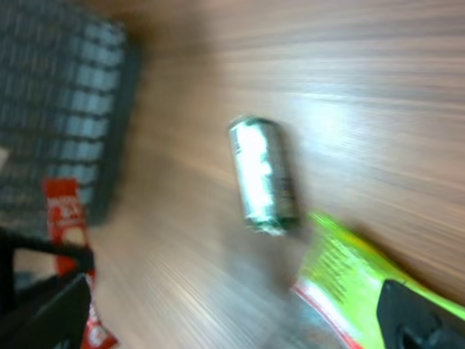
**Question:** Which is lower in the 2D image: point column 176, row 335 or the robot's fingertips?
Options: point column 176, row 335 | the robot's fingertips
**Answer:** point column 176, row 335

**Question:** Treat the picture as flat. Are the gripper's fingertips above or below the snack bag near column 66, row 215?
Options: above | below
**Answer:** below

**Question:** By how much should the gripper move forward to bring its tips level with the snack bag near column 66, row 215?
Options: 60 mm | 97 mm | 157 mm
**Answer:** 157 mm

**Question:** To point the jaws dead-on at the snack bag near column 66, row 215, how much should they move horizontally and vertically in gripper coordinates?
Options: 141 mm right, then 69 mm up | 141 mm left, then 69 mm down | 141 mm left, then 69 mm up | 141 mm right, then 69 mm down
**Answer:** 141 mm left, then 69 mm down

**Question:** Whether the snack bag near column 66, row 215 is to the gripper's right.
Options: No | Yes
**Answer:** No

